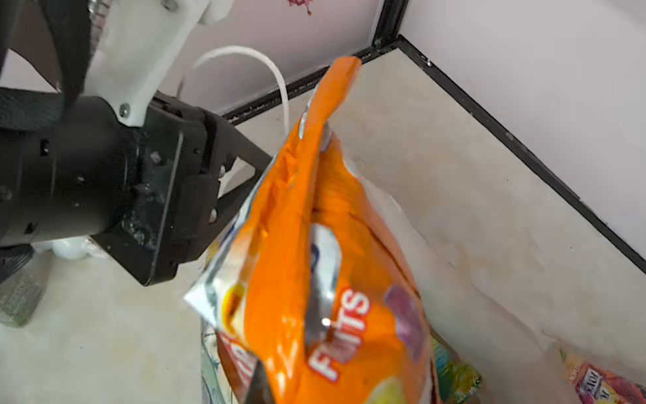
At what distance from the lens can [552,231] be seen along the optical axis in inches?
24.29

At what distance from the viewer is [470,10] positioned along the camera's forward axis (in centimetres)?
65.6

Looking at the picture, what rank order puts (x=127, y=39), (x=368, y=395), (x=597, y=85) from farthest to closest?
(x=597, y=85) > (x=127, y=39) > (x=368, y=395)

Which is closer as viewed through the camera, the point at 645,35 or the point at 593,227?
the point at 645,35

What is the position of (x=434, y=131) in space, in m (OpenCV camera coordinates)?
(0.163, -0.104, 0.669)

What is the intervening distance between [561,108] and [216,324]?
2.169 ft

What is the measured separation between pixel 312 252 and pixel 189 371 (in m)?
0.427

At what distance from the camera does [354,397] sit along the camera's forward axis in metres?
0.075

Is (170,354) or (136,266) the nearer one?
(136,266)

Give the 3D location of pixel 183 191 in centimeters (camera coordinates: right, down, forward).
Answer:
(-5.7, -0.5, 17.6)

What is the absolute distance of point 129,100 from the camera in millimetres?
172

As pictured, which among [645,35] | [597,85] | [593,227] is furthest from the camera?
[593,227]

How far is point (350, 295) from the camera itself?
8.2 cm

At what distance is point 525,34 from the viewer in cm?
61.4

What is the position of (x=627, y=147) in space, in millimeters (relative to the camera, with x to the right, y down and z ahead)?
(381, -70, 592)

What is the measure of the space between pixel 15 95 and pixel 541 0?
2.054 feet

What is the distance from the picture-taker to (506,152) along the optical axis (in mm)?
669

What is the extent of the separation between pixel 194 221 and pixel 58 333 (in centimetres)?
36.2

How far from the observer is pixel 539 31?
23.52 inches

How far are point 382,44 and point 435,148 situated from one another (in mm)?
242

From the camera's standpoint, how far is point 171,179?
6.67 inches

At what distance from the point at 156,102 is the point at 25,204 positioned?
0.063 metres

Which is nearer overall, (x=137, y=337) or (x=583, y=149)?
(x=137, y=337)
